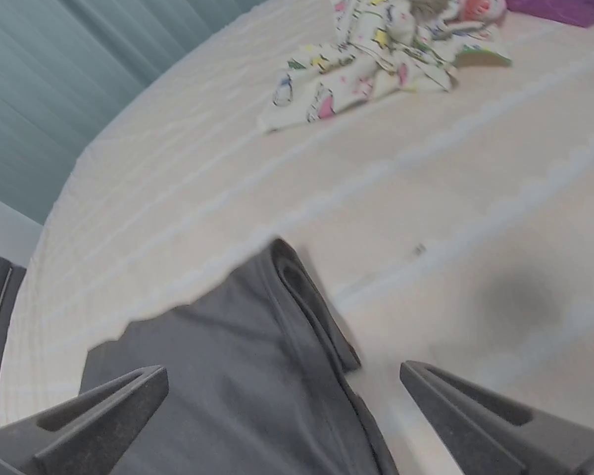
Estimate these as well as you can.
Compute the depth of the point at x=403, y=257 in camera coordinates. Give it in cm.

Maybe 16.1 cm.

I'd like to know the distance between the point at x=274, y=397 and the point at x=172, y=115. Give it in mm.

597 mm

